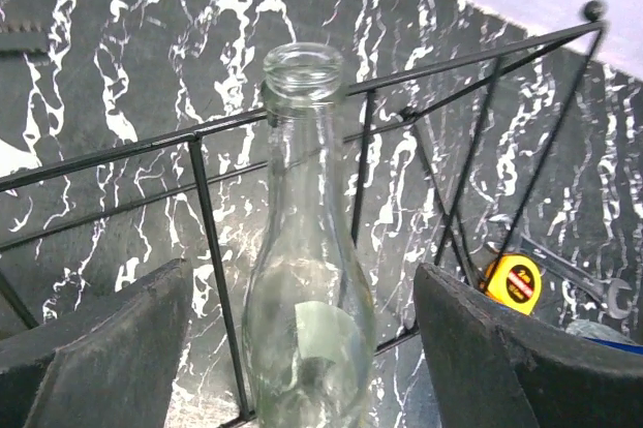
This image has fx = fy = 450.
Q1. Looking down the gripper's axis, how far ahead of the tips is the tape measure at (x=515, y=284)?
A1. 15.3 centimeters

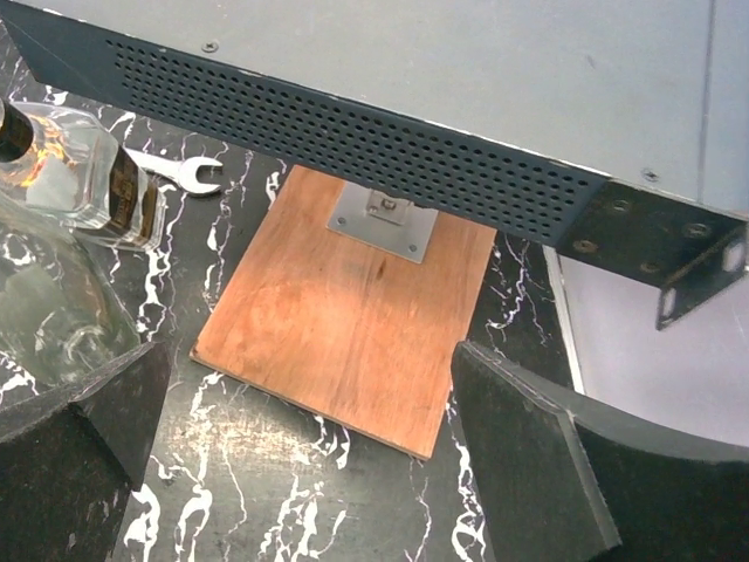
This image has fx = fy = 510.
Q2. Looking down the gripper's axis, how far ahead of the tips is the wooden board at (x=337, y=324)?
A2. 18.7 centimeters

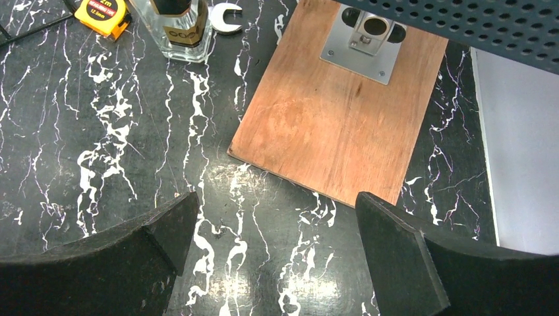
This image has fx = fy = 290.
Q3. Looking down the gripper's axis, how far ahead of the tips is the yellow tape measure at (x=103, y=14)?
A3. 30.7 centimeters

